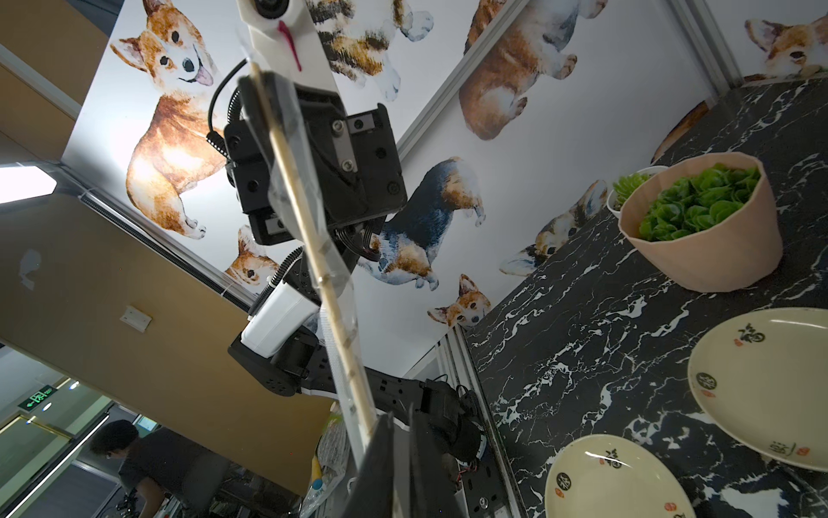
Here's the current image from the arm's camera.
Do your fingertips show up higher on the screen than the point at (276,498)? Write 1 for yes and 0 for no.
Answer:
1.
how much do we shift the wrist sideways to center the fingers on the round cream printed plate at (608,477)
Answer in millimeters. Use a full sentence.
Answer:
Compared with the fingertips, the round cream printed plate at (608,477) sits off to the side by 246 mm to the right.
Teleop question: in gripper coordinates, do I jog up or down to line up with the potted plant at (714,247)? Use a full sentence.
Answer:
For pointing at the potted plant at (714,247), the required vertical shift in the gripper's frame is down.
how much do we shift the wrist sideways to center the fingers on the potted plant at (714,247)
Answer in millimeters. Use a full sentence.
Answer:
Compared with the fingertips, the potted plant at (714,247) sits off to the side by 343 mm to the right.
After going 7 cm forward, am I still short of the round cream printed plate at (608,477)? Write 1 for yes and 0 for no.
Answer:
1
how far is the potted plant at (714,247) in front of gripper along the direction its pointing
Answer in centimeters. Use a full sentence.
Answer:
Along the gripper's pointing direction, the potted plant at (714,247) lies ahead of the fingertips by 23.3 cm.
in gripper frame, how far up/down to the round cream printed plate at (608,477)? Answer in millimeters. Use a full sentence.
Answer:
For the arm to point straight at the round cream printed plate at (608,477), its up/down shift in the end effector's frame is 281 mm down.
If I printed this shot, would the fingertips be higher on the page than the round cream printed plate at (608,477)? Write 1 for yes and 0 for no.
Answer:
1.
